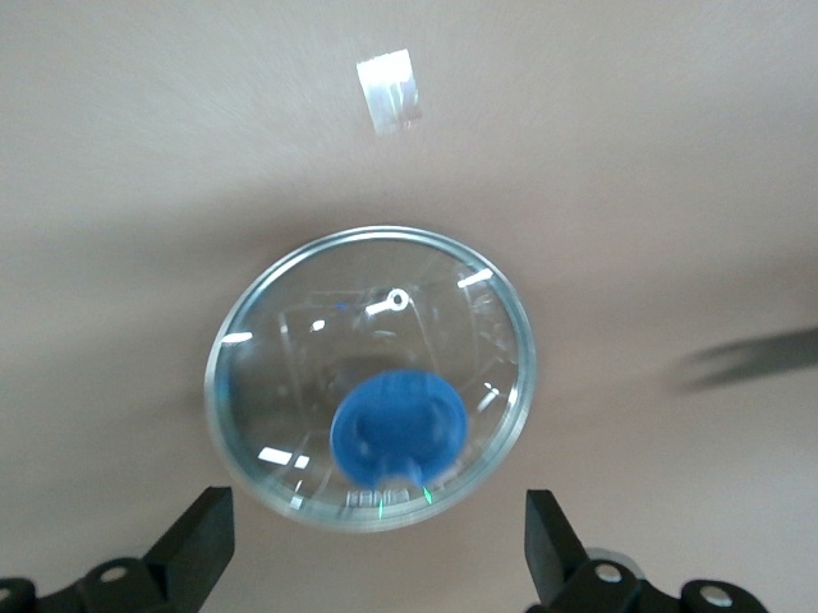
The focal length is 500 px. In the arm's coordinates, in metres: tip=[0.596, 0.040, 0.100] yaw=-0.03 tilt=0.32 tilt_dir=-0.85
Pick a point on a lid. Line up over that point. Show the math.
Lid: at (373, 364)
Where the gripper would land: (348, 368)
Gap right in the picture ≈ 0.014 m
Gap up in the picture ≈ 0.000 m
Picture right, in the arm's axes = (cos(yaw), sin(yaw)) = (cos(-0.03), sin(-0.03)) = (1.000, -0.030)
Picture up, in the arm's axes = (-sin(yaw), cos(yaw)) = (0.030, 1.000)
Move = gap right · picture right + gap up · picture up = 0.014 · (1.000, -0.030) + 0.000 · (0.030, 1.000) = (0.014, 0.000) m
Goal = tip + move = (0.596, 0.040) + (0.014, 0.000) = (0.610, 0.040) m
Length of the move = √(0.014² + 0.000²) = 0.014 m
Lined up before the move (within 0.02 m)? 0.014 < 0.02, so yes
